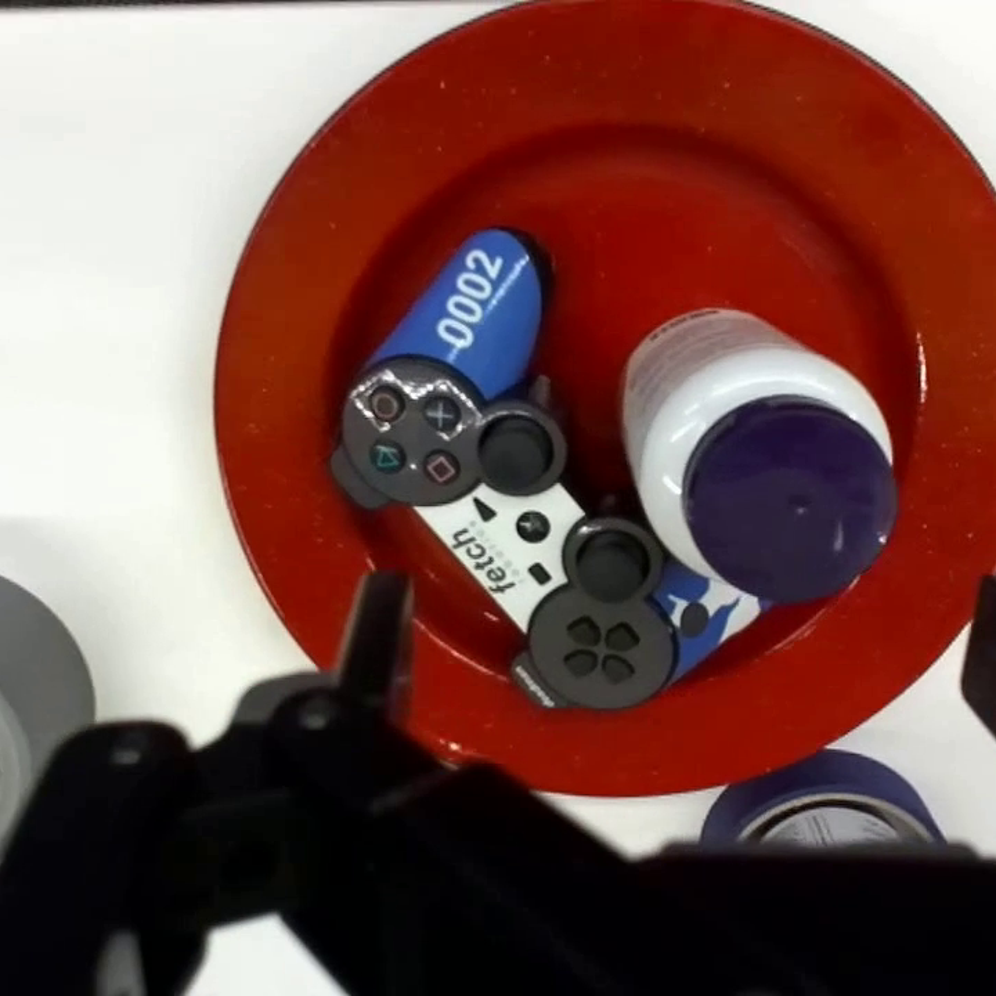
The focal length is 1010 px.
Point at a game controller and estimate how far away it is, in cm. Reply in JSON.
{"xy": [454, 444], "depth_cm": 30.1}
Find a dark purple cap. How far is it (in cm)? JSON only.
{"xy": [791, 500], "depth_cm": 22.7}
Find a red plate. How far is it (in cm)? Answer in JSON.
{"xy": [724, 170], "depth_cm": 31.4}
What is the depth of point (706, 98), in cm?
30.2
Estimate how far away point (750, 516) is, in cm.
22.9
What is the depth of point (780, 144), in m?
0.307
